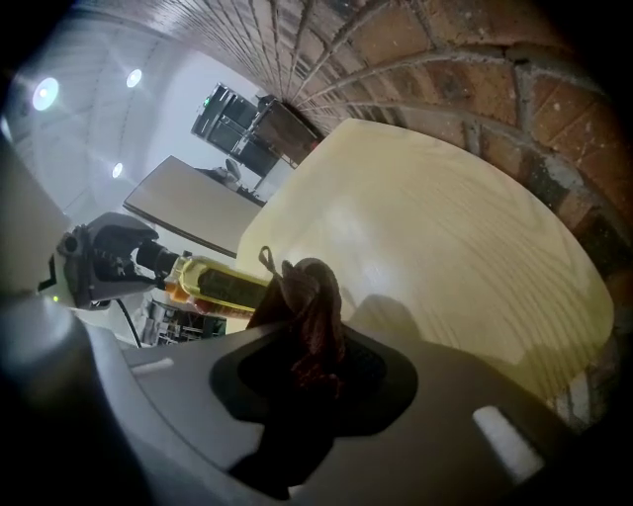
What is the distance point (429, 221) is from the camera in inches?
4.76

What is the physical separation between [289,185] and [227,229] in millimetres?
1499

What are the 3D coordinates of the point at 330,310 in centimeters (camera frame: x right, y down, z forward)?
(0.8, 3.8, 8.6)

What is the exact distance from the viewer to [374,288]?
138 millimetres

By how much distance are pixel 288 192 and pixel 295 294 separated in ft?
1.224

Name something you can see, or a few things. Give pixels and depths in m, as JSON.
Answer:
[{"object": "dark red cloth", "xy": [312, 316], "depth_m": 0.084}]

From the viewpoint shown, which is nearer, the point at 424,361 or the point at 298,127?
the point at 424,361

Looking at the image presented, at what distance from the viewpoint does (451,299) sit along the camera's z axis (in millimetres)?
87

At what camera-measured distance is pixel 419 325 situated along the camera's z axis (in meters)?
0.096

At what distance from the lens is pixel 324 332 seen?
0.252ft

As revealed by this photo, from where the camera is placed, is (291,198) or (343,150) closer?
(343,150)

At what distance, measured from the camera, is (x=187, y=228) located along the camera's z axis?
1.226 meters

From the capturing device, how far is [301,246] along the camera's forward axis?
0.255 m

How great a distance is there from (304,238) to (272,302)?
164mm

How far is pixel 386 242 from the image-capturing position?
14.7 cm

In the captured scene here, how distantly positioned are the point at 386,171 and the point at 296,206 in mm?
211

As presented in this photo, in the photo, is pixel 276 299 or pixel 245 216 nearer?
pixel 276 299

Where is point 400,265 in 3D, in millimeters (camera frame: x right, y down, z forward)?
(77, 17, 128)
